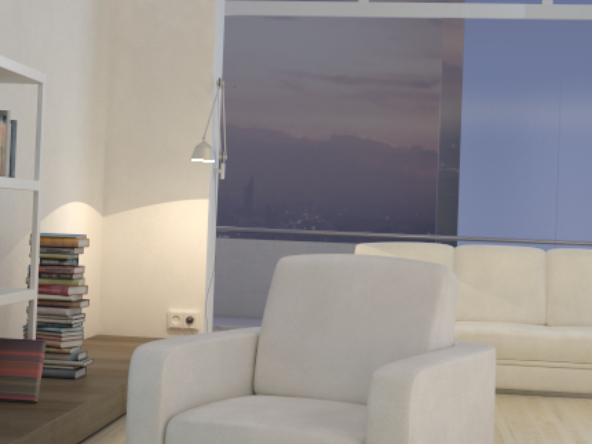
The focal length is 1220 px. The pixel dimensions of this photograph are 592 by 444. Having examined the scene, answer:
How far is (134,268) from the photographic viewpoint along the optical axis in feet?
26.4

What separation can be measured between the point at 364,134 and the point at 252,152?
1.83 m

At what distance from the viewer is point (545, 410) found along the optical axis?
22.0 feet

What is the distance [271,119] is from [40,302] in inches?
400

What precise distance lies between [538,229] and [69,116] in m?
4.68

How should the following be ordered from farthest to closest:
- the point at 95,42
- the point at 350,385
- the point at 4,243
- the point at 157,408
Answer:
the point at 95,42, the point at 4,243, the point at 350,385, the point at 157,408

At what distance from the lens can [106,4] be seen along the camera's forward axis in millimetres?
7941

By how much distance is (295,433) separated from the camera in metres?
3.47

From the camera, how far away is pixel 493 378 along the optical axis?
13.3ft

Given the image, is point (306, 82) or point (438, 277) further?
point (306, 82)

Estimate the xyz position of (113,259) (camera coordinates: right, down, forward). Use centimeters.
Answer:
(-121, 25, 806)

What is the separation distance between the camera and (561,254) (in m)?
7.90

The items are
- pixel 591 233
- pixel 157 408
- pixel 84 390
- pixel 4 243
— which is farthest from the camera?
pixel 591 233

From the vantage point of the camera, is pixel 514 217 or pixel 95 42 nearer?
pixel 95 42

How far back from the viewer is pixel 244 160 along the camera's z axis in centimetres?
1565

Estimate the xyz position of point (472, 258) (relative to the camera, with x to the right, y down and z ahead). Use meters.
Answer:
(1.13, 0.23, 7.92)

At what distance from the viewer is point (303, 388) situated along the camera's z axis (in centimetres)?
405

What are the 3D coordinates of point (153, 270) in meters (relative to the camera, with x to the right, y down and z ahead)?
(-0.94, 0.32, 8.03)

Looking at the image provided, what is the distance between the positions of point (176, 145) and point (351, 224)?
8.77 metres

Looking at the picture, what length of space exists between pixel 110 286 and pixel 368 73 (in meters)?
9.28

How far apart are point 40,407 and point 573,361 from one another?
11.4ft

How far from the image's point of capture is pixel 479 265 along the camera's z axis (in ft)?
25.9

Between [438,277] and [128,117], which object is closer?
[438,277]
